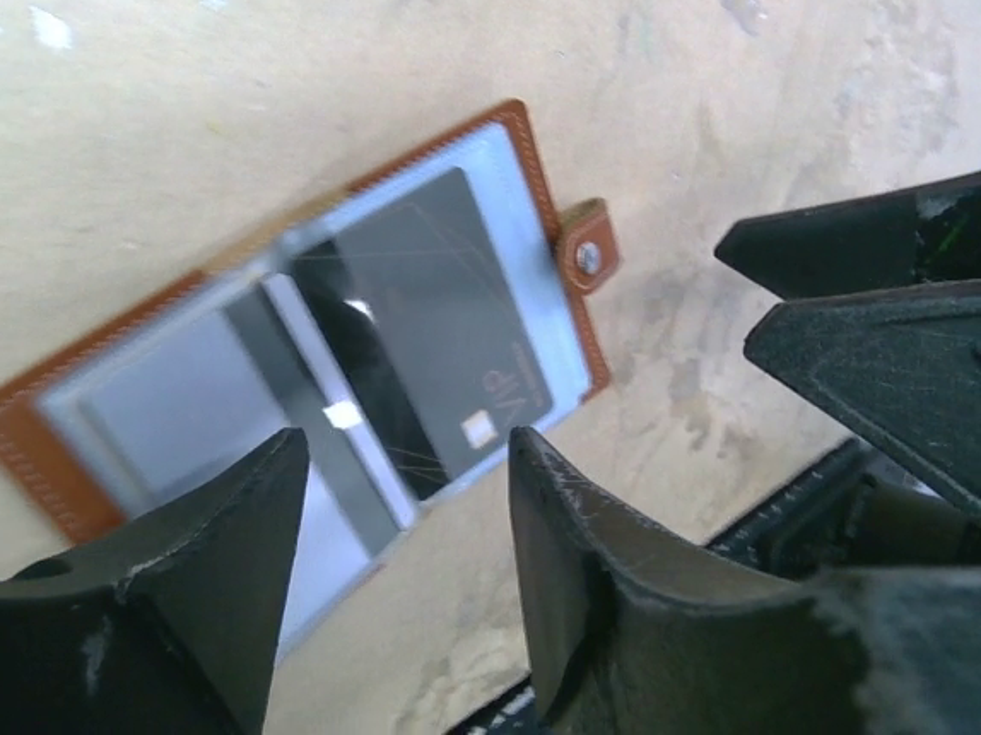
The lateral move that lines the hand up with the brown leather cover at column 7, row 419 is 8 cm left.
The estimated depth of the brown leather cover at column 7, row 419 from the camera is 14 cm.
